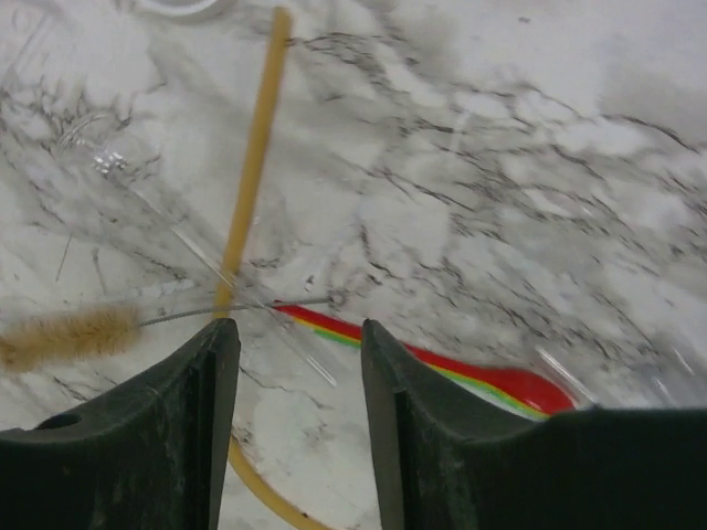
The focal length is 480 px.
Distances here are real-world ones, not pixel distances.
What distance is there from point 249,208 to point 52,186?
11.3cm

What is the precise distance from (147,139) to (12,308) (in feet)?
0.444

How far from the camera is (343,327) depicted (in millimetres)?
234

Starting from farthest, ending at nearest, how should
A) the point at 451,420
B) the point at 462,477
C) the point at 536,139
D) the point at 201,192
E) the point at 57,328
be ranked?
the point at 57,328 > the point at 201,192 > the point at 536,139 > the point at 451,420 > the point at 462,477

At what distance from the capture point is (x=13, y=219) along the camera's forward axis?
252 mm

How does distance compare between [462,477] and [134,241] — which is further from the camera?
[134,241]

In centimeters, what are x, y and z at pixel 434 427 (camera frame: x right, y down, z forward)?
(1.1, 2.2, 6.6)

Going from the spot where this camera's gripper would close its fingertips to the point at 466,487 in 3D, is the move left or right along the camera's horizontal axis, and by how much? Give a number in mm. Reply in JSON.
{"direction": "right", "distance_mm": 29}

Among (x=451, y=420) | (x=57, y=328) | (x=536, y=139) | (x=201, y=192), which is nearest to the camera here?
(x=451, y=420)

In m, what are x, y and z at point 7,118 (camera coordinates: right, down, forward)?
(-0.185, -0.078, 0.240)

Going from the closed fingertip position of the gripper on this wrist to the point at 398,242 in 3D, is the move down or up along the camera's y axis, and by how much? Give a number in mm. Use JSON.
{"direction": "up", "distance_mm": 30}

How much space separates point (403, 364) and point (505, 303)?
130mm

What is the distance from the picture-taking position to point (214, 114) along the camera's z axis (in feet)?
0.732

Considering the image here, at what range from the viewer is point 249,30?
0.700 ft

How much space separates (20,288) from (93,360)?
60 mm

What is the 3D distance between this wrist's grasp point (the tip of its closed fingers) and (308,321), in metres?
0.089

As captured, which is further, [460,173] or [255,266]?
[255,266]

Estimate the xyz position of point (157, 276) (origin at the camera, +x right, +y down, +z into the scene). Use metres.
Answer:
(-0.103, 0.006, 0.245)

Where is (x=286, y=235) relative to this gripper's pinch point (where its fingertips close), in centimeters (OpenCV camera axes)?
(-1.5, -3.4, 8.2)

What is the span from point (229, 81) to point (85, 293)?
14.0cm

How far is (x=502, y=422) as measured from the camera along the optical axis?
74mm

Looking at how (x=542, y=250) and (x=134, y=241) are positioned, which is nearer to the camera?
(x=542, y=250)

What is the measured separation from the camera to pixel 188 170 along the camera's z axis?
0.231 metres

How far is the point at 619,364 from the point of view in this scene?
0.218 m

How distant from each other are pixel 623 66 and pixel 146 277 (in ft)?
0.776

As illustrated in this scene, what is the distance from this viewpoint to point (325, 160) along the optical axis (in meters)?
0.220

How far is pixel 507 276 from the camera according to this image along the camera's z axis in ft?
0.715
